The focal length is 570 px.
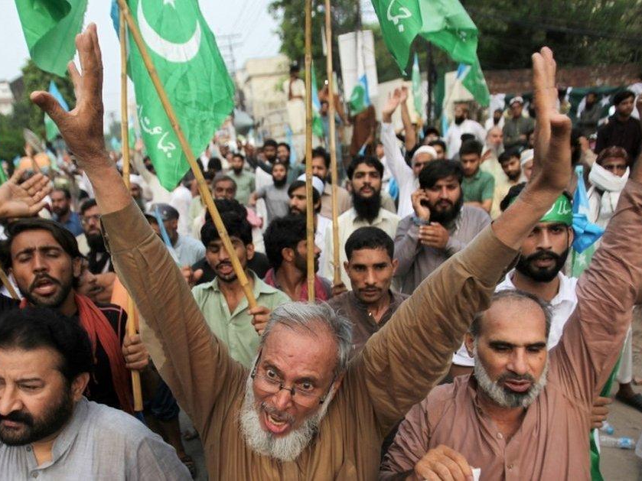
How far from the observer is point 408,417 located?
203 centimetres

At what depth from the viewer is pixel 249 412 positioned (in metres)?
1.77

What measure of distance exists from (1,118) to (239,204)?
46.1 meters

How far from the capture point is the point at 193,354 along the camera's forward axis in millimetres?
1688

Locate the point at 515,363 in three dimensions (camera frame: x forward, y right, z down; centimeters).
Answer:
(192, 66, 42)

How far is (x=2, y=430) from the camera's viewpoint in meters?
1.78

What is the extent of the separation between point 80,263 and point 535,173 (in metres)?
2.25

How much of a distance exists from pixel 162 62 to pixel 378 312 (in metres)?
1.74

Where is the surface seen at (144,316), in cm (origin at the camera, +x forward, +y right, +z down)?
(160, -50, 21)

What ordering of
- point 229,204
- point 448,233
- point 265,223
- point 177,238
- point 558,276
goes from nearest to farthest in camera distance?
point 558,276 → point 448,233 → point 229,204 → point 177,238 → point 265,223

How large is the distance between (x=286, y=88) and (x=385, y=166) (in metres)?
9.91

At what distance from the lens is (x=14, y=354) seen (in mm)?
1825

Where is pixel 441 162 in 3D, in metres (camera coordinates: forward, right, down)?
(3.92, 0.83, -0.54)

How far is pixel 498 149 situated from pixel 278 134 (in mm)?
18608

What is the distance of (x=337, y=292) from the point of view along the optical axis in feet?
11.5

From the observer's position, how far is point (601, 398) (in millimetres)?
2153

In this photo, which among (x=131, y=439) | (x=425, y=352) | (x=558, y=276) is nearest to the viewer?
(x=425, y=352)

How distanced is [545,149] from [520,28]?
2426 cm

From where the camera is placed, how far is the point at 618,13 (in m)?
20.5

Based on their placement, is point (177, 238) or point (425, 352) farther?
point (177, 238)

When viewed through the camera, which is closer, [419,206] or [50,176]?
[419,206]

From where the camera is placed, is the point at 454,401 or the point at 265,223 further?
the point at 265,223

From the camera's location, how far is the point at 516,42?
914 inches
